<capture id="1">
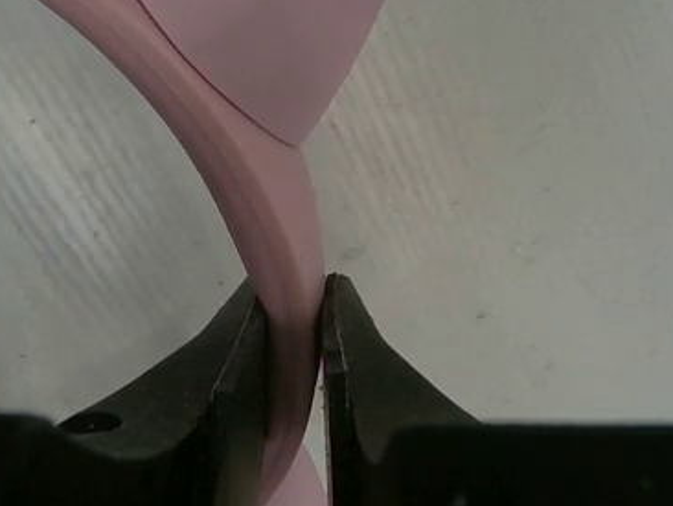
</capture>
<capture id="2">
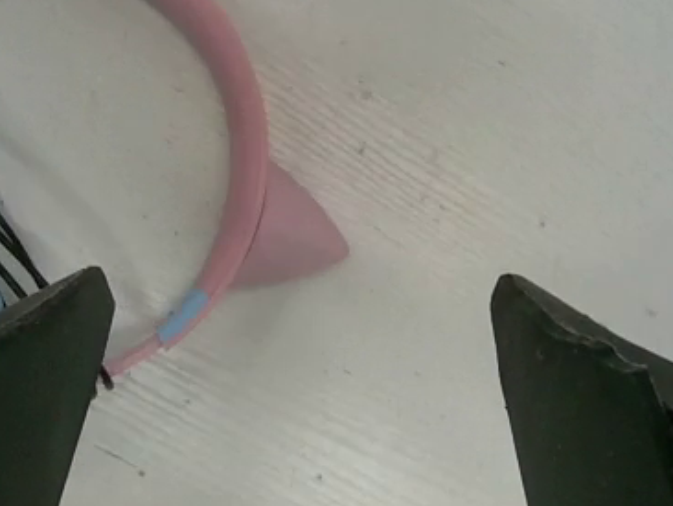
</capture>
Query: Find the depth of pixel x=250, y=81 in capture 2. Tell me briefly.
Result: Somewhere near 11.2 inches.
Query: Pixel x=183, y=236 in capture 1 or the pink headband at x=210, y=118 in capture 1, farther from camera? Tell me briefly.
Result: That would be pixel x=183, y=236 in capture 1.
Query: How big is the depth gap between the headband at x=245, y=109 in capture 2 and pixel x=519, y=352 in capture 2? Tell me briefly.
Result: Something like 5.8 inches.
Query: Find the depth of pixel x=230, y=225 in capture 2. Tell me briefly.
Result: Maybe 11.4 inches.
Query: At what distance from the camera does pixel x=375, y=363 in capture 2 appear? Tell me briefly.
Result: That's 11.9 inches.
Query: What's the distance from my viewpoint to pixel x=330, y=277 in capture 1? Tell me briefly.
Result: Its depth is about 5.8 inches.
